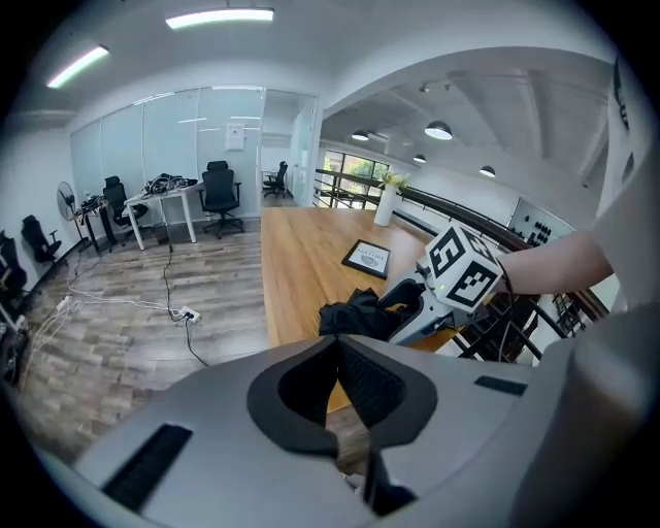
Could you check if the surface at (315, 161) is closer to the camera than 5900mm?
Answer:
Yes
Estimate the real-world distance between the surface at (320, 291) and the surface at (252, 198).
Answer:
Around 3028mm.
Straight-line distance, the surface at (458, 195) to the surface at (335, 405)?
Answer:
The distance is about 8351mm.
